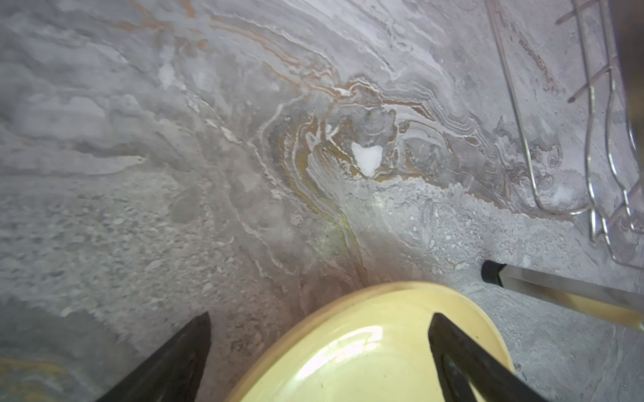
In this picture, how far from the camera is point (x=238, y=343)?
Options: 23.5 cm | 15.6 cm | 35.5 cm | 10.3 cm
10.3 cm
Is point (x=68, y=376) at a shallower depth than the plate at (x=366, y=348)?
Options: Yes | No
Yes
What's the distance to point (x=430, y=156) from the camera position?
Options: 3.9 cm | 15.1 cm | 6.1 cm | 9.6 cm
15.1 cm
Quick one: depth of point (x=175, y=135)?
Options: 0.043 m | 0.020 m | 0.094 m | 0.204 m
0.094 m
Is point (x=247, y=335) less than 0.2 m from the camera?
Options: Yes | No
Yes
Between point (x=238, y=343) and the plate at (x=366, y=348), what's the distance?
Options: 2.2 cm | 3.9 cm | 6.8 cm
6.8 cm
